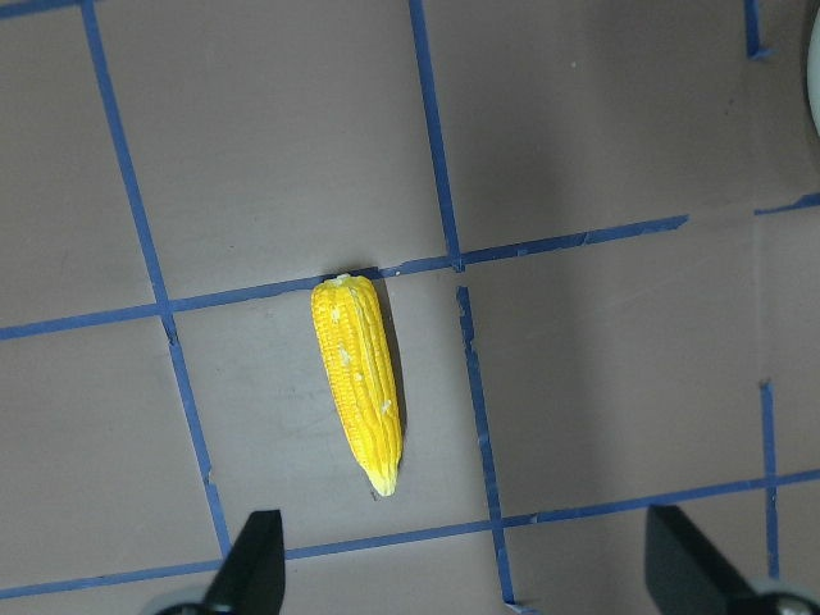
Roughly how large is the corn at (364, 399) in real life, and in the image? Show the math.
Real span ~ 18.4 cm
Edge pixels: (338, 277), (385, 494)
Apparent span = sqrt((385 - 338)**2 + (494 - 277)**2) = 222 px
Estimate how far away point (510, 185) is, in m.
0.461
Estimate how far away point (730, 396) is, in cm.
49.9
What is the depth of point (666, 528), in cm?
13.2
